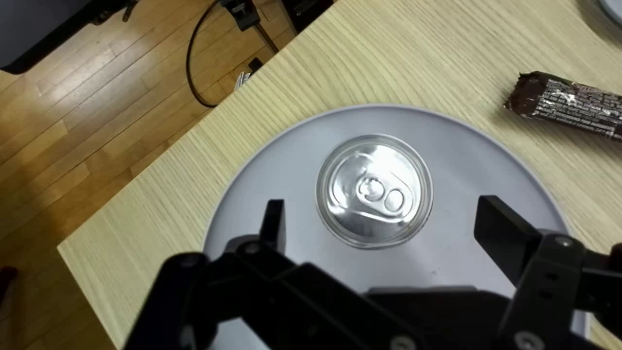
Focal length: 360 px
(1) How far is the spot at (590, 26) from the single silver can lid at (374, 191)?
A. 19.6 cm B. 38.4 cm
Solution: A.
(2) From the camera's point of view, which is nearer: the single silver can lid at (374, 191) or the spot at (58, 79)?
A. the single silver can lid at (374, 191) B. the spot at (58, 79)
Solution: A.
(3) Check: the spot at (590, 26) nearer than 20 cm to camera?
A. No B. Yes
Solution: A.
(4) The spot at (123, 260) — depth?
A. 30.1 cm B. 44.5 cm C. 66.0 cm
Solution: A.
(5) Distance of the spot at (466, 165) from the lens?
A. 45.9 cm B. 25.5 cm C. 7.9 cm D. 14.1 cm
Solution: B.
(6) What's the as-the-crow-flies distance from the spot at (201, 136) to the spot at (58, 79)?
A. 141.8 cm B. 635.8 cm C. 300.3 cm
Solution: A.
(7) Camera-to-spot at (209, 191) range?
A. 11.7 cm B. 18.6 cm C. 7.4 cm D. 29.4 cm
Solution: D.
